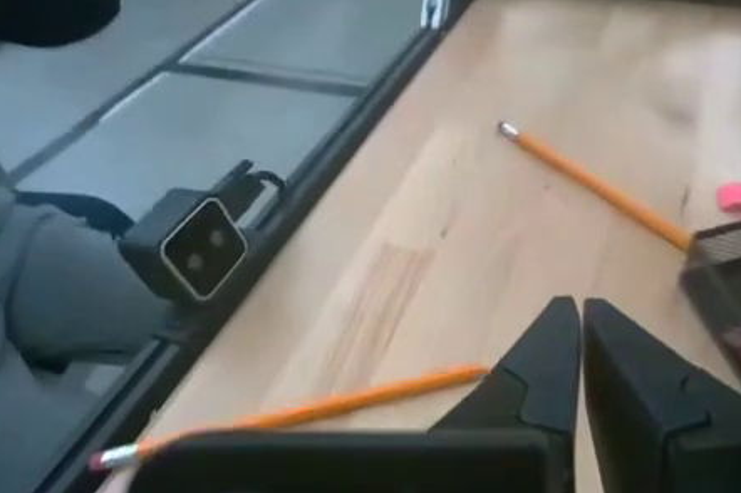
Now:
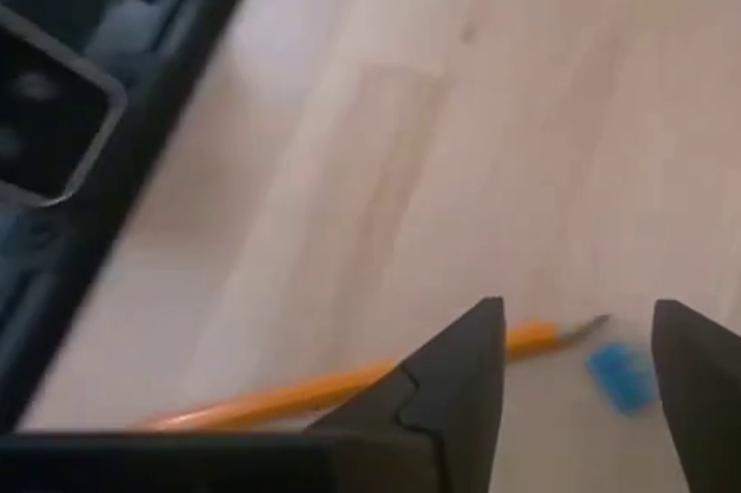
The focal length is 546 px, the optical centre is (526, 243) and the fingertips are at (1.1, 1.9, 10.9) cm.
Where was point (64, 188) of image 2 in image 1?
[211, 292]
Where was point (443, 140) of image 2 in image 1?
[426, 282]
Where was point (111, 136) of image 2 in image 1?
[235, 270]
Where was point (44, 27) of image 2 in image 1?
[227, 208]
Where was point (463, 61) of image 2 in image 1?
[439, 245]
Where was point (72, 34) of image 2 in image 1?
[234, 214]
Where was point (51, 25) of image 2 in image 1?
[229, 208]
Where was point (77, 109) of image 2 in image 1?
[227, 252]
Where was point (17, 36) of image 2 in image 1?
[221, 210]
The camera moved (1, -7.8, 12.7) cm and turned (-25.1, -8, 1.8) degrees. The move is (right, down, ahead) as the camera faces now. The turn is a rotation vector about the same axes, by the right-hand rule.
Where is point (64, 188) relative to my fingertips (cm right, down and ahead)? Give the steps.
In image 1: (211, 292)
Lens distortion: small
Without the rotation = (211, 292) rotated by (25.1, 8, -1.8) degrees = (291, 58)
Shift in x = 291 − 64 = 227 px
Pixels from centre = 291 − 526 = -235 px
Depth = (focal length × move right − pixels from centre × move ahead) / shift = (546 × 1 − (-235) × 12.7) / 227 = (546 − (-2984.5)) / 227 = 3530.5 / 227 = 15.6 cm
Right of the camera ≈ -13.4 cm
Down from the camera ≈ -1.6 cm
Offset = (right, down, depth) − fingertips = (-13.4, -1.6, 15.6) − (1.1, 1.9, 10.9) = (-14.5, -3.5, 4.7) cm
Between the fingers? no
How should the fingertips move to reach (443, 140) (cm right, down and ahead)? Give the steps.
In image 1: (426, 282)
Lens distortion: small
Without the rotation = (426, 282) rotated by (25.1, 8, -1.8) degrees = (498, 36)
Shift in y = 36 − 140 = -104 px
Pixels from centre = 36 − 243 = -207 px
Depth = (focal length × move down − pixels from centre × move ahead) / shift = (546 × (-7.8) − (-207) × 12.7) / (-104) = (-4258.8 − (-2628.9)) / (-104) = -1629.9 / (-104) = 15.7 cm
Right of the camera = (x − centre x) × depth / focal length = (443 − 526) × 15.7 / 546 = -2.4 cm
Down from the camera = (y − centre y) × depth / focal length = (140 − 243) × 15.7 / 546 = -3.0 cm
Offset = (right, down, depth) − fingertips = (-2.4, -3.0, 15.7) − (1.1, 1.9, 10.9) = (-3.5, -4.9, 4.8) cm
Between the fingers? no
